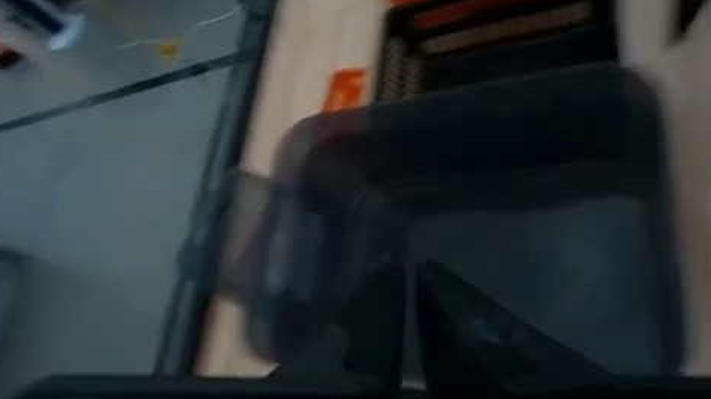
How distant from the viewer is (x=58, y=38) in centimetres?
331.5

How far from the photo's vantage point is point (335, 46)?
2.262 ft

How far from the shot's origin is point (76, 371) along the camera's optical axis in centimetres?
193.6

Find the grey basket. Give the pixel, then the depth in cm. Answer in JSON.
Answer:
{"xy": [489, 212], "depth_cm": 32.9}

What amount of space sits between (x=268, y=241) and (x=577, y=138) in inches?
7.33

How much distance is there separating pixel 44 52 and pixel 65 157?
1155 millimetres

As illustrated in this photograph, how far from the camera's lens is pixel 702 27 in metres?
0.449

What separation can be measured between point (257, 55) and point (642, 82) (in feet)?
2.045

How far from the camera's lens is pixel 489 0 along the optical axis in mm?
355

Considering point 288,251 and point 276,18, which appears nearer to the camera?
point 288,251

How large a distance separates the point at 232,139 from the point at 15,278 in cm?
229.3

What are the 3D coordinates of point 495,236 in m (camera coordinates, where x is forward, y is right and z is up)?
(0.324, 0.093, -0.025)

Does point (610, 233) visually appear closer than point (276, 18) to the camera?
Yes

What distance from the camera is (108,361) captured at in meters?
1.876

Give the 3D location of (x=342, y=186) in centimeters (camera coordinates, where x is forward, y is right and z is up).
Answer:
(32.6, -0.8, 0.8)

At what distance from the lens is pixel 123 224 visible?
2168 millimetres

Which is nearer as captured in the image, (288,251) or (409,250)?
(288,251)

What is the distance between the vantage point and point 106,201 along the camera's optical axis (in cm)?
229.9
